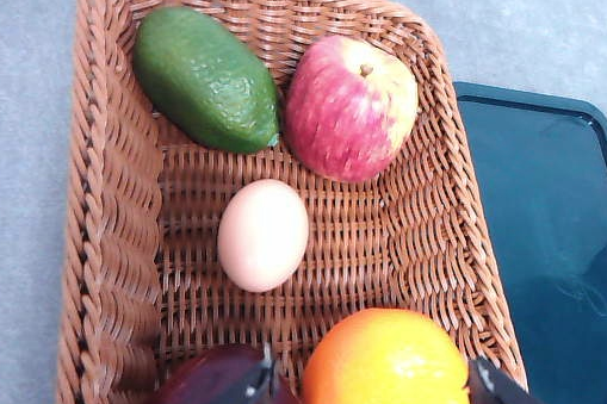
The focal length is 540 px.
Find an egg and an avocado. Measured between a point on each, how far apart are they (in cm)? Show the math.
Egg: at (265, 235), depth ≈ 25.5 cm
Avocado: at (206, 80), depth ≈ 26.4 cm
Gap in the image plane ≈ 8.1 cm
Depth gap = 26.4 − 25.5 = 0.9 cm
Total distance = √(gap in the image plane² + depth gap²) = √(8.1² + 0.9²) = 8.1 cm
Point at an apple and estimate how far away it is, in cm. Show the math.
Pixel: (350, 106)
Edges: (322, 175), (375, 48)
Size in pixels = √((375 − 322)² + (175 − 48)²) = 138 px
Actual size ≈ 7.5 cm
Distance from the camera = focal length × actual size / size in pixels = 540 × 7.5 / 138 = 29.3 cm
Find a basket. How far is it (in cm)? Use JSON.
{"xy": [106, 246], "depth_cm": 21.9}
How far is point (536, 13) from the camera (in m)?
0.495
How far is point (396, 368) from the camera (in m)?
0.231
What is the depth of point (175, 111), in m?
0.277
